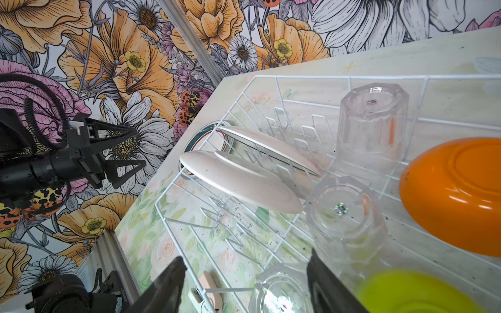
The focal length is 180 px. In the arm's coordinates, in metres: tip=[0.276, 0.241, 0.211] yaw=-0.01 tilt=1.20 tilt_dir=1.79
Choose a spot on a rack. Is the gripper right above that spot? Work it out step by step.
Rack: pixel (294, 112)
Where the gripper would land: (292, 283)
Error right in the image ≈ 0.031 m
Error up in the image ≈ 0.347 m
Image right, in the arm's axes = (cos(yaw), sin(yaw)) = (cos(-0.01), sin(-0.01)) = (1.000, -0.010)
Image up, in the arm's axes = (-sin(yaw), cos(yaw)) = (0.010, 1.000)
Move = error right · image right + error up · image up = 0.031 · (1.000, -0.010) + 0.347 · (0.010, 1.000) = (0.034, 0.347) m
New position = tip + move = (0.276, 0.241) + (0.034, 0.347) = (0.310, 0.588) m
Distance to move = √(0.034² + 0.347²) = 0.349 m
Lined up (within 0.02 m)? 0.349 ≥ 0.02, so no
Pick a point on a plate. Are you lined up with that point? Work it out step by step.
Plate: pixel (248, 181)
Where the gripper would land: (292, 283)
Error right in the image ≈ -0.028 m
Error up in the image ≈ 0.093 m
Image right, in the arm's axes = (cos(yaw), sin(yaw)) = (cos(-0.01), sin(-0.01)) = (1.000, -0.010)
Image up, in the arm's axes = (-sin(yaw), cos(yaw)) = (0.010, 1.000)
Move = error right · image right + error up · image up = -0.028 · (1.000, -0.010) + 0.093 · (0.010, 1.000) = (-0.027, 0.093) m
New position = tip + move = (0.276, 0.241) + (-0.027, 0.093) = (0.249, 0.334) m
Distance to move = √((-0.027)² + 0.093²) = 0.097 m
Lined up (within 0.02 m)? 0.097 ≥ 0.02, so no
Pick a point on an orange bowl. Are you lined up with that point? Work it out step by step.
Orange bowl: pixel (451, 179)
Where the gripper would land: (292, 283)
Error right in the image ≈ 0.153 m
Error up in the image ≈ 0.072 m
Image right, in the arm's axes = (cos(yaw), sin(yaw)) = (cos(-0.01), sin(-0.01)) = (1.000, -0.010)
Image up, in the arm's axes = (-sin(yaw), cos(yaw)) = (0.010, 1.000)
Move = error right · image right + error up · image up = 0.153 · (1.000, -0.010) + 0.072 · (0.010, 1.000) = (0.154, 0.070) m
New position = tip + move = (0.276, 0.241) + (0.154, 0.070) = (0.430, 0.311) m
Distance to move = √(0.154² + 0.070²) = 0.169 m
Lined up (within 0.02 m)? 0.169 ≥ 0.02, so no
